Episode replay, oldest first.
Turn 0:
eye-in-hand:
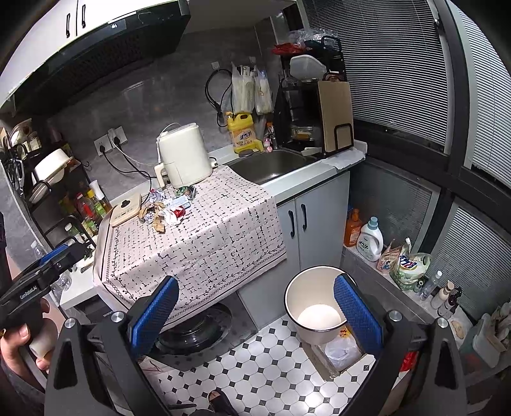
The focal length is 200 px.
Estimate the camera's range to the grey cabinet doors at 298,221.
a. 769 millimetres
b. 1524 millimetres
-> a. 769 millimetres
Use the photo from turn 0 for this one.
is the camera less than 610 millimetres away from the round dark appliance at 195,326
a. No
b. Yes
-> a. No
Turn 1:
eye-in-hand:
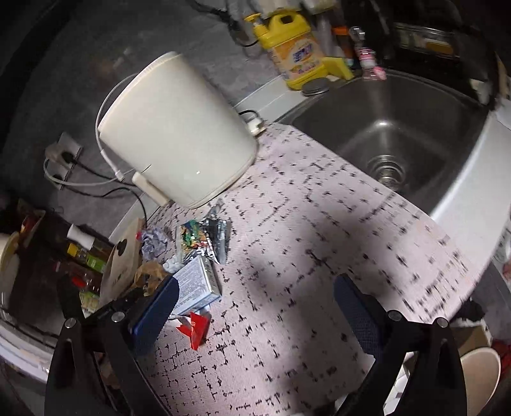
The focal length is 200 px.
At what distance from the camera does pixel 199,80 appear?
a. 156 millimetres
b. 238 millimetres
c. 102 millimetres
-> b. 238 millimetres
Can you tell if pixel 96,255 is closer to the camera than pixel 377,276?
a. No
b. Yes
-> a. No
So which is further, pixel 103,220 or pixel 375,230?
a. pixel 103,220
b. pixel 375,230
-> a. pixel 103,220
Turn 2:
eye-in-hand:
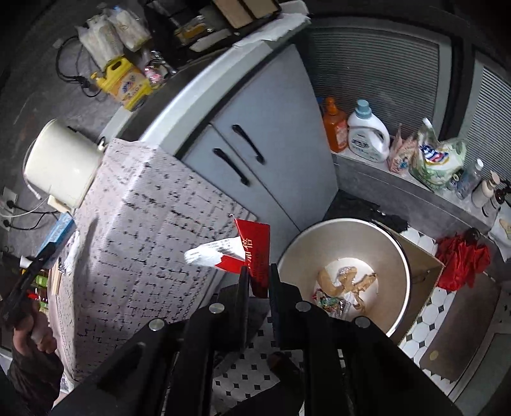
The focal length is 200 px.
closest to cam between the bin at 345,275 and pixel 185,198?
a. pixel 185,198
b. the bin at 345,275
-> a. pixel 185,198
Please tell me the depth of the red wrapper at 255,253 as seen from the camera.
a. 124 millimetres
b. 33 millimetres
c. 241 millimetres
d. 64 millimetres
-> a. 124 millimetres
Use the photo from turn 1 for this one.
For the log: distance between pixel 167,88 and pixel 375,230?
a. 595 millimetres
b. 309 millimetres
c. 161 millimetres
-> b. 309 millimetres
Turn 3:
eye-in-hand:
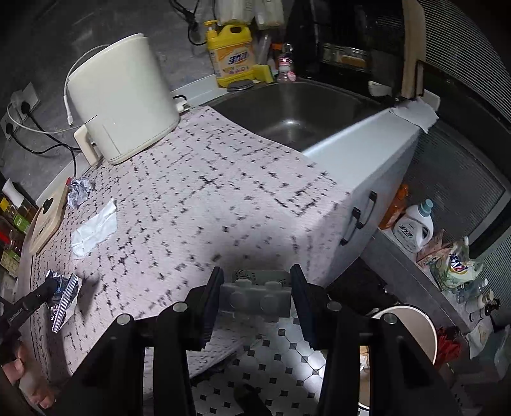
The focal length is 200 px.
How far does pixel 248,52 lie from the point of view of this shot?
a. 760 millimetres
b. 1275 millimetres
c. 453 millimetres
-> c. 453 millimetres
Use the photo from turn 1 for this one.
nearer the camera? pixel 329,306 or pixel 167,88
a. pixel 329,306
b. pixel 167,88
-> a. pixel 329,306
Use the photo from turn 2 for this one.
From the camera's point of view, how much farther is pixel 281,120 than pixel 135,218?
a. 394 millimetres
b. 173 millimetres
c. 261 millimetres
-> b. 173 millimetres
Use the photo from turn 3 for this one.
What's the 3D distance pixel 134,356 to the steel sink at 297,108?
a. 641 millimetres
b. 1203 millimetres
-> a. 641 millimetres
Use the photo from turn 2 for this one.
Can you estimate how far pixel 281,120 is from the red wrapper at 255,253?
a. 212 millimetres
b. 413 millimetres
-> b. 413 millimetres
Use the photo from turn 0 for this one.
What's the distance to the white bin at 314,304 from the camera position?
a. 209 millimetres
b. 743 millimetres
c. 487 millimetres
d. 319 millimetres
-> b. 743 millimetres
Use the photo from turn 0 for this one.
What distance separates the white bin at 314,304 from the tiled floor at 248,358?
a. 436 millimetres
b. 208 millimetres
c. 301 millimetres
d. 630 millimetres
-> d. 630 millimetres
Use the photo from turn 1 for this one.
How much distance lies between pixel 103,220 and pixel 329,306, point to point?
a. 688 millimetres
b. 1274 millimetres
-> a. 688 millimetres
